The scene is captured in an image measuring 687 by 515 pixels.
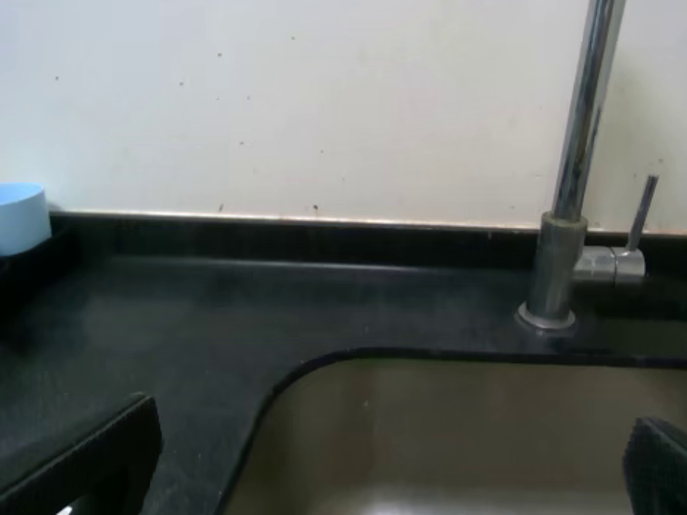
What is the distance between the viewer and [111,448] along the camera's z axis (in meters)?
0.085

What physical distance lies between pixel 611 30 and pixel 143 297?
44.6cm

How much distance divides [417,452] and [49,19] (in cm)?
50.9

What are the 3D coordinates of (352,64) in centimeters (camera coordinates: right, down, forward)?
(0.9, -17.8, 44.5)

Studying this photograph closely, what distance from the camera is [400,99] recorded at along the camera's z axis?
1.485ft

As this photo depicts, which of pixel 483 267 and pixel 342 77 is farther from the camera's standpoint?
pixel 483 267

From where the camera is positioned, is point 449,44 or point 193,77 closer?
point 449,44

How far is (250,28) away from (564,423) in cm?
44.4

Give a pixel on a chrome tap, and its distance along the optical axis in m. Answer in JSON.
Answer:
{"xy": [580, 169], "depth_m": 0.354}

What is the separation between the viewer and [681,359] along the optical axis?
0.364m

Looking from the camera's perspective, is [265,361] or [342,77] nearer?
[265,361]

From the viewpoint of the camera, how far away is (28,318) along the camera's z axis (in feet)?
1.455

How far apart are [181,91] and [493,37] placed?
294mm

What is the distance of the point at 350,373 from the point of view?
1.279 feet

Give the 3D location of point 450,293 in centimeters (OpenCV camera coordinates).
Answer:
(10.5, 3.5, 46.2)

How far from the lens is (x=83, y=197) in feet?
1.749

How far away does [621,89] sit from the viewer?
0.425 meters

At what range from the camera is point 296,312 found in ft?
1.443
